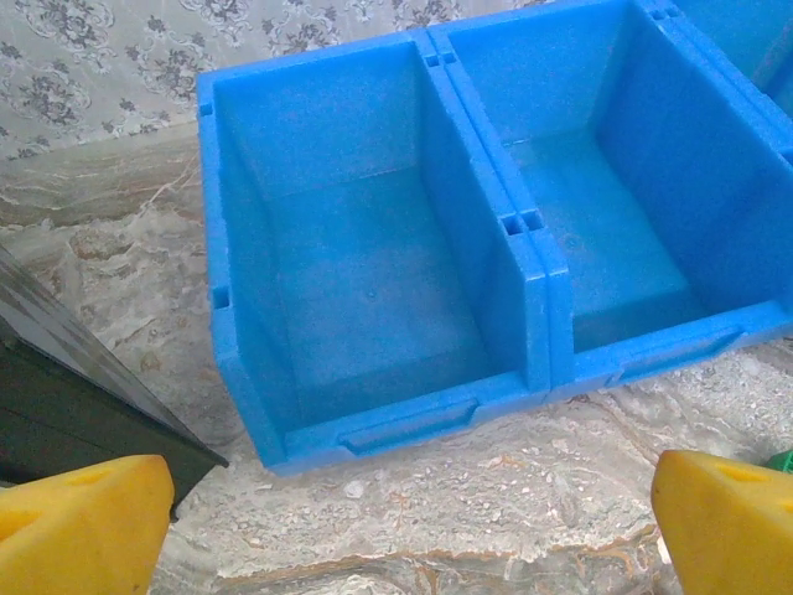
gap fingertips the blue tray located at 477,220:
7.9 inches
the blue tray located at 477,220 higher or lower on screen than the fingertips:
higher
